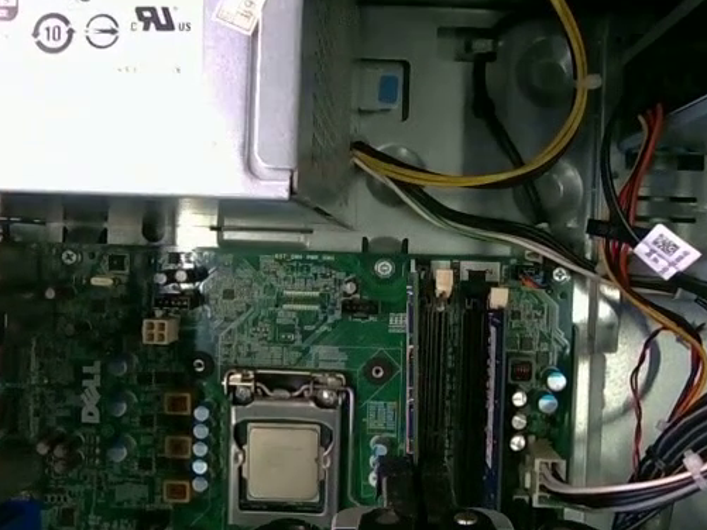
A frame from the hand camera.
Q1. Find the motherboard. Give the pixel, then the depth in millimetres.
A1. <287, 303>, 235 millimeters

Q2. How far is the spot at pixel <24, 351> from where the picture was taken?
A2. 243 millimeters.

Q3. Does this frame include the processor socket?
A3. Yes.

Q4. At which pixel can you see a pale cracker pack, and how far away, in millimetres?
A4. I don't see a pale cracker pack.

